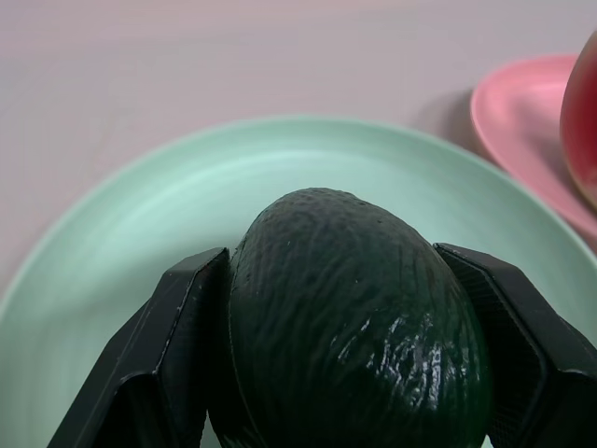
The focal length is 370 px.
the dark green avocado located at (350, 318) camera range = 2.4 inches
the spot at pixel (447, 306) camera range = 2.6 inches
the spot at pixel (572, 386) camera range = 2.2 inches
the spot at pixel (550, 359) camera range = 2.3 inches
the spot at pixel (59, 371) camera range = 4.6 inches
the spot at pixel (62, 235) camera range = 5.7 inches
